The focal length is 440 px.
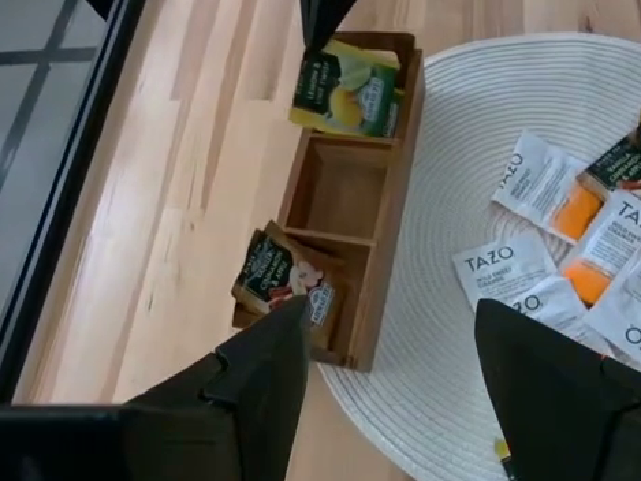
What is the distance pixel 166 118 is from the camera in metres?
0.454

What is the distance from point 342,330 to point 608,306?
0.176m

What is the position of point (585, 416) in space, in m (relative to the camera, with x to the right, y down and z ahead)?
(0.039, 0.026, 0.061)

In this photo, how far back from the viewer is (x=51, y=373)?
1.274ft

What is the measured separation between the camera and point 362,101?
13.13 inches

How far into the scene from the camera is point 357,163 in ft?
1.160

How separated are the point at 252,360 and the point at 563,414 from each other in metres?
0.051

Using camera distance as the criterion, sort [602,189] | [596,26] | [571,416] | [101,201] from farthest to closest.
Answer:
[101,201] > [596,26] > [602,189] > [571,416]

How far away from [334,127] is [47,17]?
2.355 meters

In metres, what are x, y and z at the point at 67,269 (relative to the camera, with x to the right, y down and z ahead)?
(-0.228, 0.027, 0.422)

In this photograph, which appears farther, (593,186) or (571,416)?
(593,186)

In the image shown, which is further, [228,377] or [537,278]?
[537,278]

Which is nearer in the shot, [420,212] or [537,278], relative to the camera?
[537,278]

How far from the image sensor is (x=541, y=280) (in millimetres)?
288

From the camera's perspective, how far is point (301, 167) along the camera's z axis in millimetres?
329

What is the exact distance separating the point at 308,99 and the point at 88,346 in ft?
0.899

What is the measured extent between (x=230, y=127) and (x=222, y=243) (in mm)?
117

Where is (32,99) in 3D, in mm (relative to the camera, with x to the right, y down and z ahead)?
(-1184, -585, 1935)

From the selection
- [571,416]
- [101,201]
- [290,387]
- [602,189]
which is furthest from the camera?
[101,201]

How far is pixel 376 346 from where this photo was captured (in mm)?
315

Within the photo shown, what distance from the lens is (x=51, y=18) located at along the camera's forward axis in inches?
82.49

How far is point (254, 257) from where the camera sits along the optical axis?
11.37 inches

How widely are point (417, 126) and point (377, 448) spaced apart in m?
0.247
